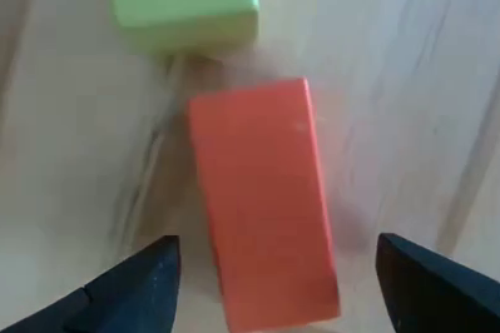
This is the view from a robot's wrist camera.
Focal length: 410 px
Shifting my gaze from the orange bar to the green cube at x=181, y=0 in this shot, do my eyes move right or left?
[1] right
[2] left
2
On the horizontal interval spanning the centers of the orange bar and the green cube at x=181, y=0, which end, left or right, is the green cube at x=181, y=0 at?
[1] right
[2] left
2
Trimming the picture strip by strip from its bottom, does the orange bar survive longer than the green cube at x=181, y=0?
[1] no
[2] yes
1
